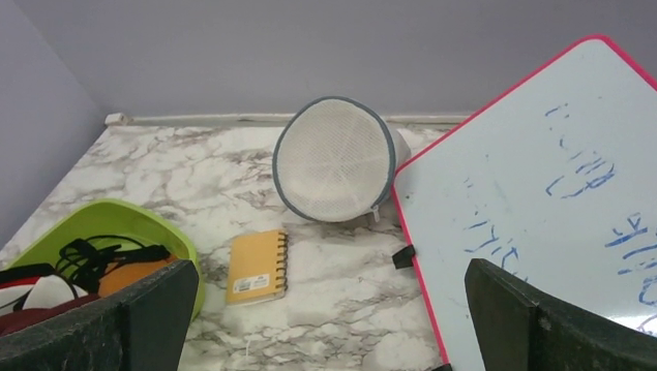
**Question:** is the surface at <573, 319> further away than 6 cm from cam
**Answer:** yes

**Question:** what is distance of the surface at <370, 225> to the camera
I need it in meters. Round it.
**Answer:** 0.61 m

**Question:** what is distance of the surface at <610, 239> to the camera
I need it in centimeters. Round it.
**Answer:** 37 cm

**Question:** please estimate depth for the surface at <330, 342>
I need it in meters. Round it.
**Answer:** 0.51 m

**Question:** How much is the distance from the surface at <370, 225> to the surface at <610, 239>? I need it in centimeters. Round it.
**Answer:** 30 cm

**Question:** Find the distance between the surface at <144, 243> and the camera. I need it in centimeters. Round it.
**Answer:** 67 cm

